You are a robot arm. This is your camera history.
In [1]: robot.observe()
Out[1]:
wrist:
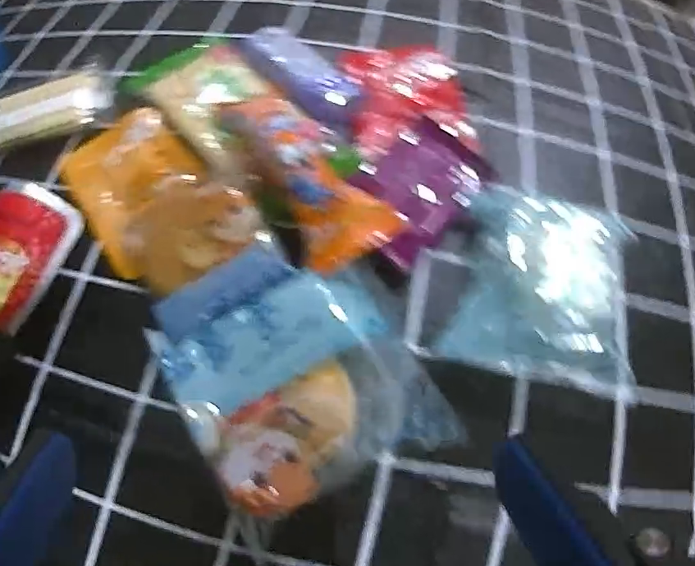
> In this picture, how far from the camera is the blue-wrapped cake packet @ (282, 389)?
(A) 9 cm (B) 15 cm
B
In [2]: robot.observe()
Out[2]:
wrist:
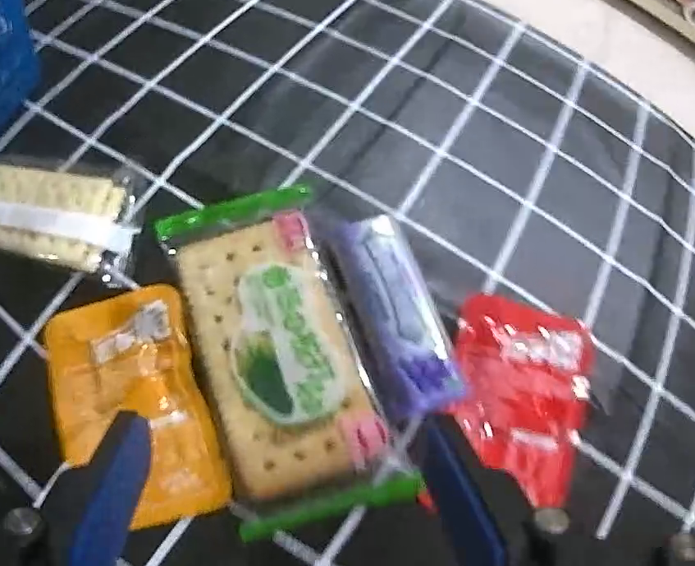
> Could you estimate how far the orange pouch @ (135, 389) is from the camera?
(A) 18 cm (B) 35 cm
A
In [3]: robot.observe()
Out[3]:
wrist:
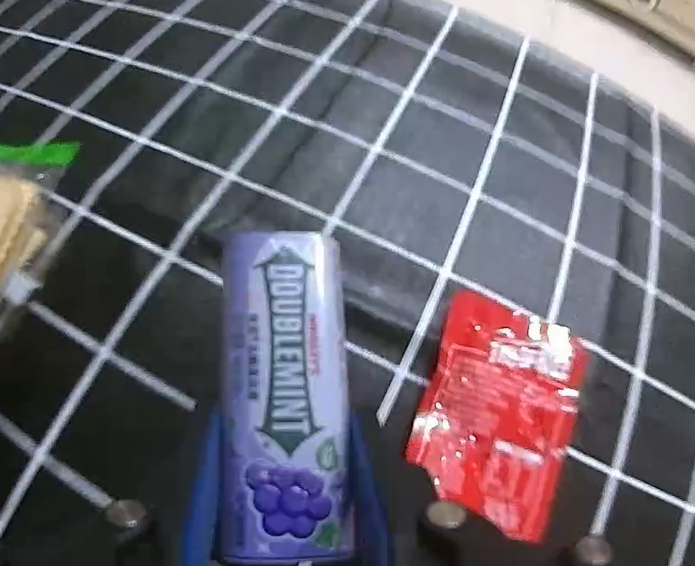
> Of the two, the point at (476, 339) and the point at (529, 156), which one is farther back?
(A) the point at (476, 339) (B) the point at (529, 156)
B
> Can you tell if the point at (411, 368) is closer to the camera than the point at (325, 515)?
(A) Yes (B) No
B
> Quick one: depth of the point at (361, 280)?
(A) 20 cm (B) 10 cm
A
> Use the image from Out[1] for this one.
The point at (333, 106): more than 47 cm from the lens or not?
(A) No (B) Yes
A
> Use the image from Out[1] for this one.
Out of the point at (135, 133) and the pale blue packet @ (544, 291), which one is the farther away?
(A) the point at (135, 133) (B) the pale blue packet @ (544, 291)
A
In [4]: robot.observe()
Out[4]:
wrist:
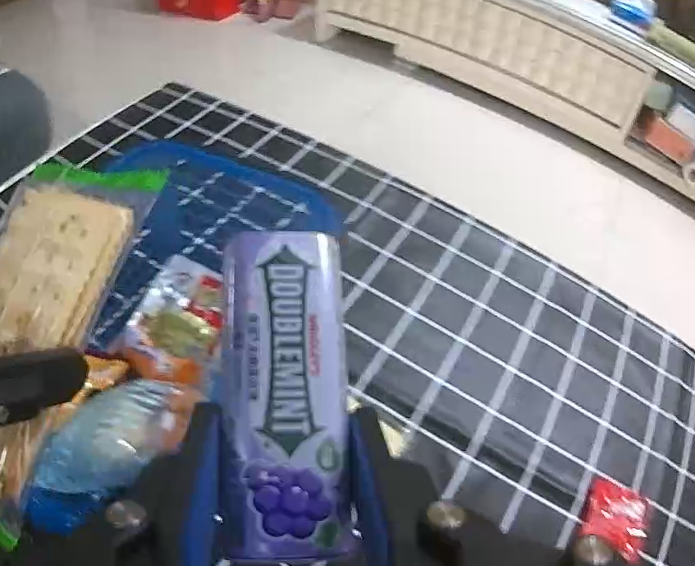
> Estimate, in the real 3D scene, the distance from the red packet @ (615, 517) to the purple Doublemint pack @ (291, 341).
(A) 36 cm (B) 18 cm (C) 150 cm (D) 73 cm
A
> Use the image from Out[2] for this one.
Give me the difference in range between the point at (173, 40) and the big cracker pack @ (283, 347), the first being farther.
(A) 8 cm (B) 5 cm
A
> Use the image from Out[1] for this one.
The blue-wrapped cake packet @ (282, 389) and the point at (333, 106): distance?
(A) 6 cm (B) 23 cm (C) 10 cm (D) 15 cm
D
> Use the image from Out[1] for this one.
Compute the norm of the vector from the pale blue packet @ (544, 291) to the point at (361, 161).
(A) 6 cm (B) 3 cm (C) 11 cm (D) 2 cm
C
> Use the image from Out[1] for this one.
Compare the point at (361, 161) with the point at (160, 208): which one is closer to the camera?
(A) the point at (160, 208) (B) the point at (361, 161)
A
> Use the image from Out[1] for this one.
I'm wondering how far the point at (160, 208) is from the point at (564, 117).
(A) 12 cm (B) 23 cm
B
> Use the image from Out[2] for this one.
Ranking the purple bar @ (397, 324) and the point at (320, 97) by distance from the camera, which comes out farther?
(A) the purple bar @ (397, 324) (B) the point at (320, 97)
B
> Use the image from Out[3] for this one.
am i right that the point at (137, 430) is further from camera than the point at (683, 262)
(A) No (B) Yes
A
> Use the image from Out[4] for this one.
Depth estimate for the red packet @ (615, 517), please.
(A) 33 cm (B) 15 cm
A
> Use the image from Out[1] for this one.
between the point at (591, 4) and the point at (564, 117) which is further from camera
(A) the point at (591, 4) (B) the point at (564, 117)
A
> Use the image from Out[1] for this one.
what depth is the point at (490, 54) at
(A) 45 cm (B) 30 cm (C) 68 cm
B
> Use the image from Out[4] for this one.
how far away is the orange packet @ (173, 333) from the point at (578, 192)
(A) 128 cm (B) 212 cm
A
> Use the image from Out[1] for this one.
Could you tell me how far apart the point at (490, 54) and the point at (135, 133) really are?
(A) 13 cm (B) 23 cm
B
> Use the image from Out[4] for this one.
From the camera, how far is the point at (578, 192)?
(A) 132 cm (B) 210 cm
A
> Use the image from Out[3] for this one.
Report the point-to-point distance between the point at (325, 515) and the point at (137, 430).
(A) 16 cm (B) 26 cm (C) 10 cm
C
